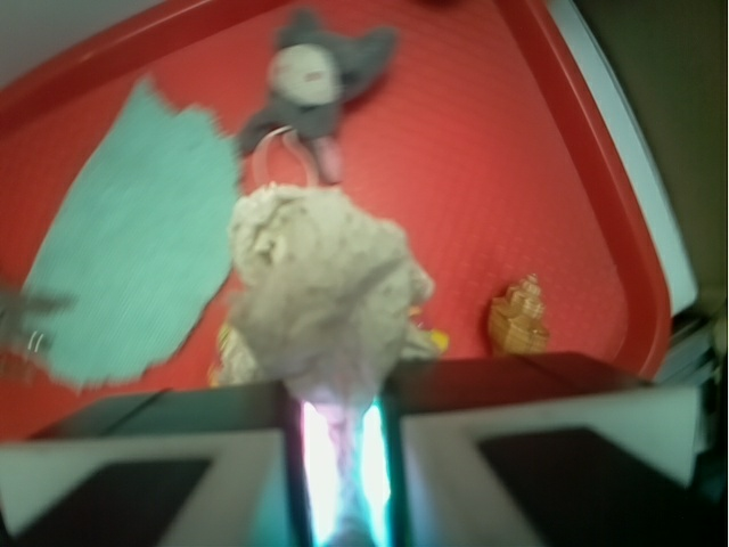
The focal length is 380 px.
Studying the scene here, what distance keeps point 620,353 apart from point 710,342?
0.080 meters

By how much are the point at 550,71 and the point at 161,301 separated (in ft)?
0.853

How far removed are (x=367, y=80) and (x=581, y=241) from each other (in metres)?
0.158

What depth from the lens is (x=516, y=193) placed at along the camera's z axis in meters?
0.219

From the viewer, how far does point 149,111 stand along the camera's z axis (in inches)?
7.96

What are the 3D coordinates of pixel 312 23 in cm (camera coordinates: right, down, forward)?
(-1.8, -13.3, 19.0)

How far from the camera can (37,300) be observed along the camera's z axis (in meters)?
0.200

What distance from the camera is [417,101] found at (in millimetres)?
214

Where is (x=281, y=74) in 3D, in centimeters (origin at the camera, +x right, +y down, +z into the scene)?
(-3.1, -9.8, 17.7)

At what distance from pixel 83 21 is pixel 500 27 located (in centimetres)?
23.7

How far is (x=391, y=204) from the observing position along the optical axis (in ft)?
0.698

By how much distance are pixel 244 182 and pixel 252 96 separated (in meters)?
0.049

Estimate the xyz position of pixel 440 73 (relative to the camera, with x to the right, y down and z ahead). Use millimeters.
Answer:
(55, -120, 215)

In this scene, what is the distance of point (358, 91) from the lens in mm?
193

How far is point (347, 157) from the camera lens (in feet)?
0.692

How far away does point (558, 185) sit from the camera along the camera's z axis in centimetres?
22.1

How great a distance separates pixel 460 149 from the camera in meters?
0.216

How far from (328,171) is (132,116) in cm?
11.4
